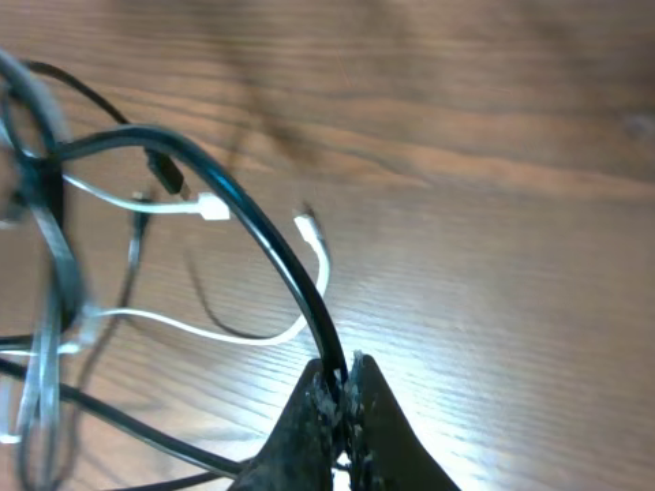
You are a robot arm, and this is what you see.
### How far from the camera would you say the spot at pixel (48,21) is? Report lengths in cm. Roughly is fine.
37 centimetres

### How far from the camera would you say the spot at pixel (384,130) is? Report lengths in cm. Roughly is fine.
28 centimetres

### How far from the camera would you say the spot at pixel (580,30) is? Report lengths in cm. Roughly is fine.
24 centimetres

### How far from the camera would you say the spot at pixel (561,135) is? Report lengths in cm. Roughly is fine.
24 centimetres

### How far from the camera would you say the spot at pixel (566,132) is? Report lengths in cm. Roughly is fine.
24 centimetres

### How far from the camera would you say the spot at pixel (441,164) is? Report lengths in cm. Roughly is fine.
26 centimetres

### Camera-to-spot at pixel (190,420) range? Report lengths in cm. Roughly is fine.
32 centimetres

